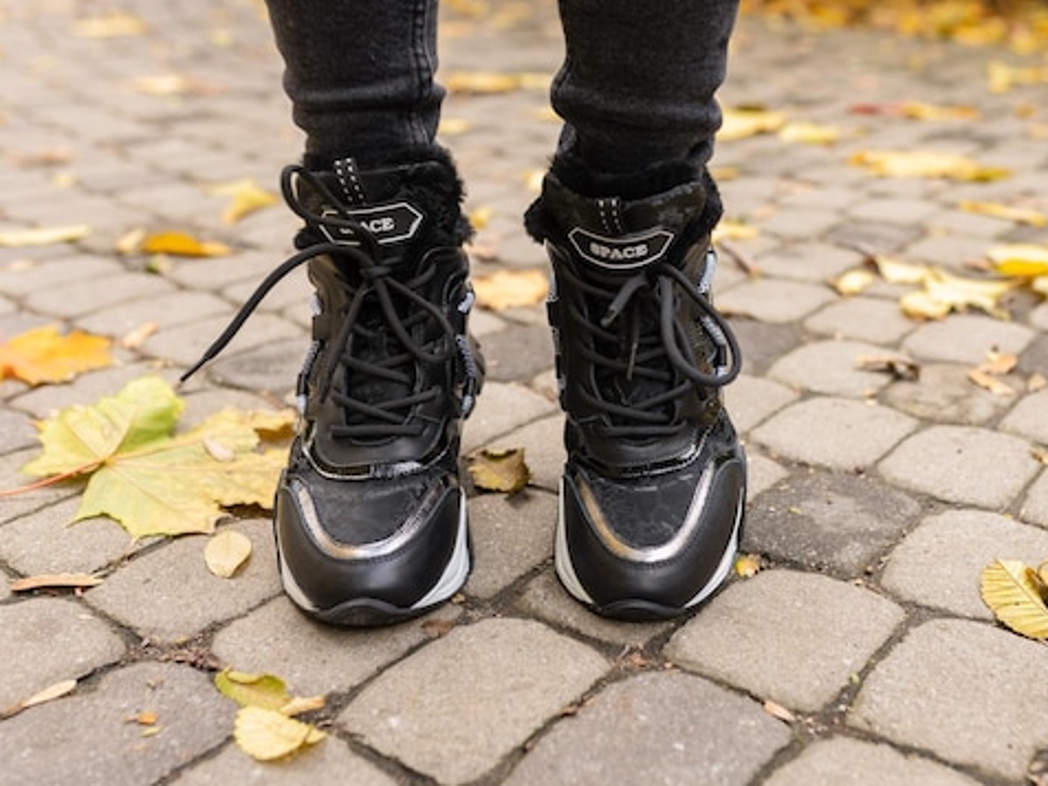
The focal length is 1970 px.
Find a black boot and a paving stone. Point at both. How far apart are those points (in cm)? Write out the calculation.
Black boot: at (379, 393), depth ≈ 101.4 cm
Paving stone: at (452, 705), depth ≈ 91.7 cm
Gap in the image plane ≈ 15.0 cm
Depth gap = 101.4 - 91.7 = 9.7 cm
Straight-line distance = √(gap in the image plane² + depth gap²) = √(15.0² + 9.7²) = 17.9 cm
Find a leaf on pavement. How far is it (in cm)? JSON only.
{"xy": [155, 461], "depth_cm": 112.3}
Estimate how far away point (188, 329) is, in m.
1.364
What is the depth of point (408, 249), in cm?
101.3
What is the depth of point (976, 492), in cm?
111.2
